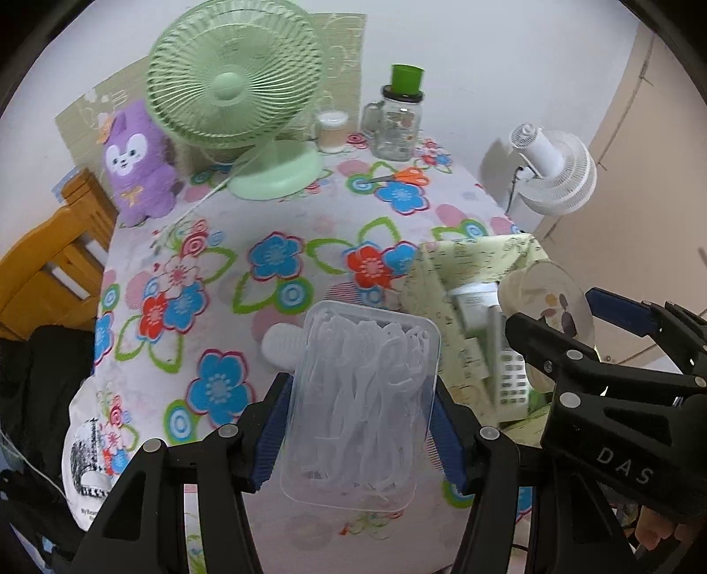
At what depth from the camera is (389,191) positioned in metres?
0.410

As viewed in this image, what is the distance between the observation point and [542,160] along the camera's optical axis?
19.97 inches

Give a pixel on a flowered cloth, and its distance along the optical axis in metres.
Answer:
(309,229), 0.364 metres

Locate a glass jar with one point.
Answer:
(399,119)

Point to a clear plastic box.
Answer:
[362, 397]

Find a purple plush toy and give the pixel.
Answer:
(137, 172)

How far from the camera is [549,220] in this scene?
1069mm

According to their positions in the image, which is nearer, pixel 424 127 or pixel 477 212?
pixel 477 212

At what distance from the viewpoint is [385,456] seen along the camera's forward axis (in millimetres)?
97

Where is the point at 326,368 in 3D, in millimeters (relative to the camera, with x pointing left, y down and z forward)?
(12, 24, 107)

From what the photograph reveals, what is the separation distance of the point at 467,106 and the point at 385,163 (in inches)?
13.70

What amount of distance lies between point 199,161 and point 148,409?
458 millimetres

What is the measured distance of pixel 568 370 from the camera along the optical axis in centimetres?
7.2

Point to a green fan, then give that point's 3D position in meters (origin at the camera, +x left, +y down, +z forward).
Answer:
[238,89], at (0.121, -0.226, 0.192)

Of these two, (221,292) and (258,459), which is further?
(221,292)

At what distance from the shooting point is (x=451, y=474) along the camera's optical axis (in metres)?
0.071

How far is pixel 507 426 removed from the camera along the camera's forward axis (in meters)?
0.228

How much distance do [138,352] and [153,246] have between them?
18.2cm

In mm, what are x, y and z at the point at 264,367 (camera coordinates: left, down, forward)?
(99, 63, 276)

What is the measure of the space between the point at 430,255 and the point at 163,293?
0.345 metres

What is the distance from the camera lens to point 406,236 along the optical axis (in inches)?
14.39

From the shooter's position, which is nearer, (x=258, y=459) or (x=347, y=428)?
(x=258, y=459)
